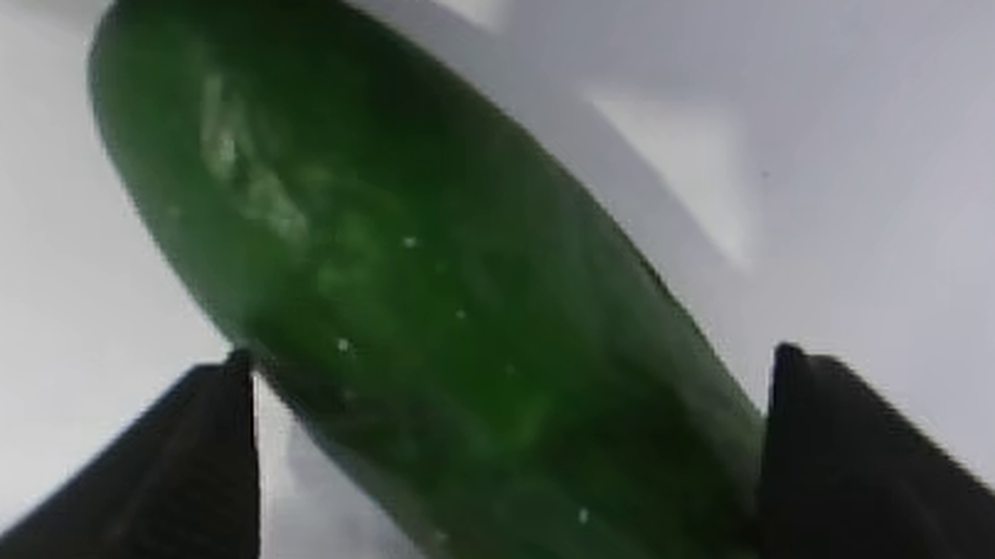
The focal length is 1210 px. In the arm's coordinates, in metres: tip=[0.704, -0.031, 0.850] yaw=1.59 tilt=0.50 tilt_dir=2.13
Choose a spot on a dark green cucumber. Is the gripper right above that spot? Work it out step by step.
Dark green cucumber: pixel (447, 306)
Spot straight below the gripper: (509, 428)
Offset right in the picture: about -0.008 m
Offset up in the picture: about 0.014 m
Picture right, in the arm's axes = (cos(yaw), sin(yaw)) = (cos(1.59), sin(1.59)) = (-0.019, 1.000)
Picture up, in the arm's axes = (-sin(yaw), cos(yaw)) = (-1.000, -0.019)
Move = offset right * picture right + offset up * picture up = -0.008 * (-0.019, 1.000) + 0.014 * (-1.000, -0.019) = (-0.014, -0.008) m
Target = tip + move = (0.704, -0.031) + (-0.014, -0.008) = (0.690, -0.039) m
Length of the move = sqrt((-0.014)^2 + (-0.008)^2) = 0.016 m
Lined up (within 0.02 m)? 0.016 < 0.02, so yes
